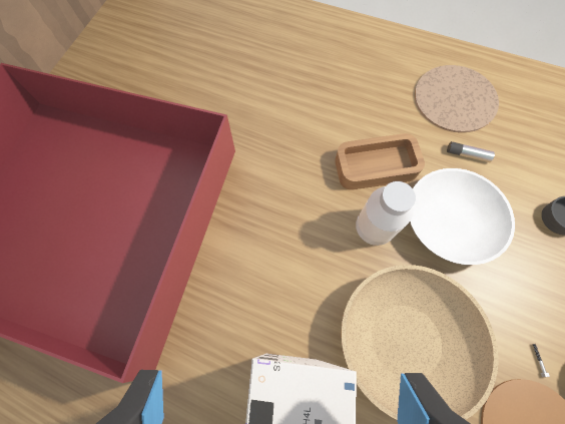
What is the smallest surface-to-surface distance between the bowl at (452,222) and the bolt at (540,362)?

9.0 cm

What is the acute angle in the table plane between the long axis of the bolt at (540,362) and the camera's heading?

8°

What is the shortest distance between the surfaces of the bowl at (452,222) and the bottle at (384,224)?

0.7 cm

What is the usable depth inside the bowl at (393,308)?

3.6 cm

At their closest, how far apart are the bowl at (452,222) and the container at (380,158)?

0.9 cm

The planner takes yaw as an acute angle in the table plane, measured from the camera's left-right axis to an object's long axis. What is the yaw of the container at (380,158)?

9°

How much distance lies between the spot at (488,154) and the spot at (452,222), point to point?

9.7 cm

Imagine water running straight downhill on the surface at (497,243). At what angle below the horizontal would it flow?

57°

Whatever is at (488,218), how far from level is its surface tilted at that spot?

43°

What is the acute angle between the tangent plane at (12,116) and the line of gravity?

0°

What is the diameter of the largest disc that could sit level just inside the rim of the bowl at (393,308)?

13.5 cm

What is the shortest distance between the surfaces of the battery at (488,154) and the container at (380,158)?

4.1 cm

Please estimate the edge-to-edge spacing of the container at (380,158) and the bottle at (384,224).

2.7 cm

